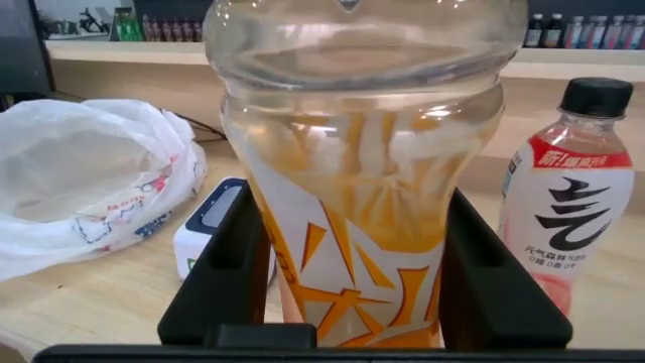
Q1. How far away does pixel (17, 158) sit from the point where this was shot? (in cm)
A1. It's about 47.8 cm away.

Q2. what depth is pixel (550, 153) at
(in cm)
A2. Pixel (550, 153) sits about 19.6 cm away.

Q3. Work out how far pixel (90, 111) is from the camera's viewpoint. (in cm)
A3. 51.2 cm, roughly.

